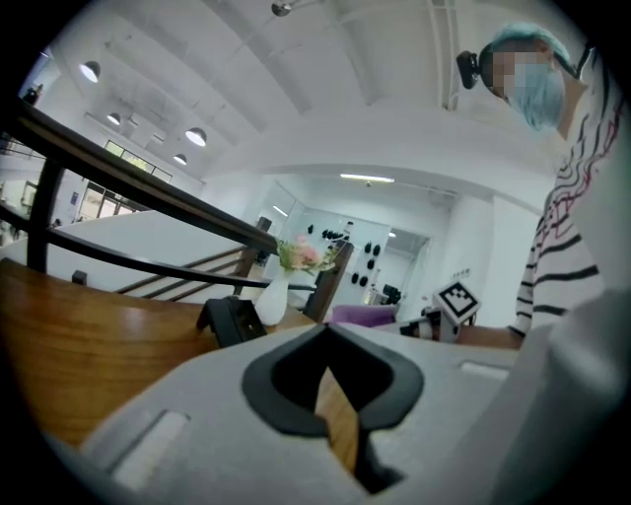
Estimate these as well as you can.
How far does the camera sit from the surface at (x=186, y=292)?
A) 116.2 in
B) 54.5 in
B

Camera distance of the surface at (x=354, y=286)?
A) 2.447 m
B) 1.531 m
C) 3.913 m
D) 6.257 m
C

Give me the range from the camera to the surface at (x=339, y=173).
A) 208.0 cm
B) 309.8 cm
A

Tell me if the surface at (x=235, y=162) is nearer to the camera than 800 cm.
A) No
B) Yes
B

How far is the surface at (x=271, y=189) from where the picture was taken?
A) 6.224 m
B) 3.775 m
B

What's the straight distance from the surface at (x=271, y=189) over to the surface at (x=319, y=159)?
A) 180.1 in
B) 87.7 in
B

